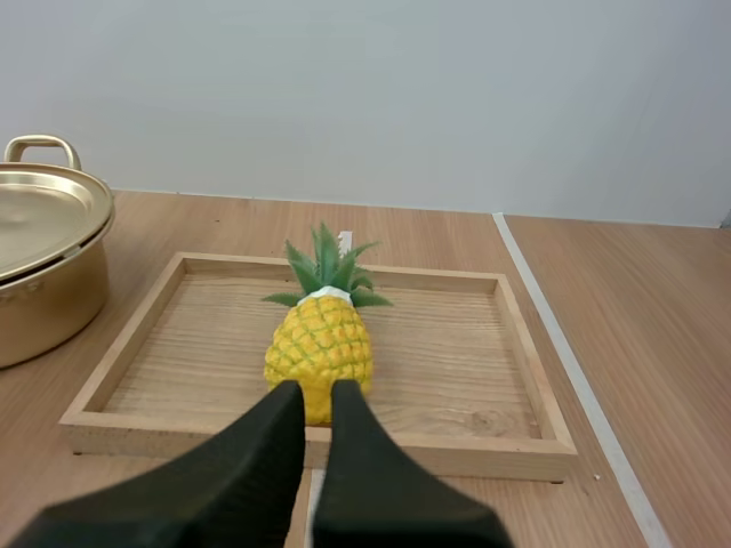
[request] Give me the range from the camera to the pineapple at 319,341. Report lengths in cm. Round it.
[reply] 22
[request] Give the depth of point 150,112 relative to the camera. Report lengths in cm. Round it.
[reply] 43
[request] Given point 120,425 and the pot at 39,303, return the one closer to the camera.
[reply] point 120,425
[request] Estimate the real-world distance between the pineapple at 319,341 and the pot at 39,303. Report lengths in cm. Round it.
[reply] 18
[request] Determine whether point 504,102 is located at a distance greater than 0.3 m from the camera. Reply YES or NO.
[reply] YES
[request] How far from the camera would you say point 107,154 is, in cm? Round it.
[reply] 46
